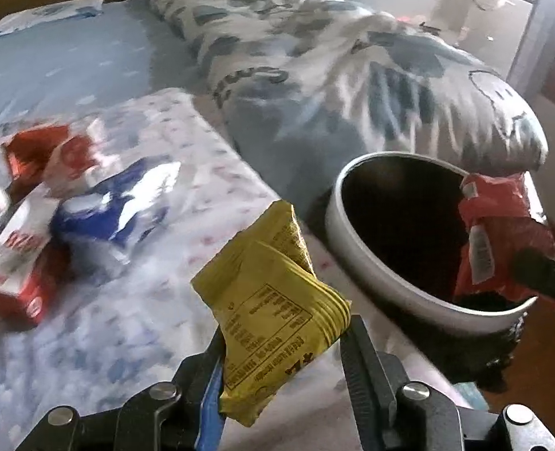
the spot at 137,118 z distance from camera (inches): 15
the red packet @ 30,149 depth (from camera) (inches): 9
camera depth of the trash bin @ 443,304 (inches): 8
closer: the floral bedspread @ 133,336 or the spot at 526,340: floral bedspread @ 133,336
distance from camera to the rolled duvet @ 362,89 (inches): 17
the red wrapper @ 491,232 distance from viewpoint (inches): 6
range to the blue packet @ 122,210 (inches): 8
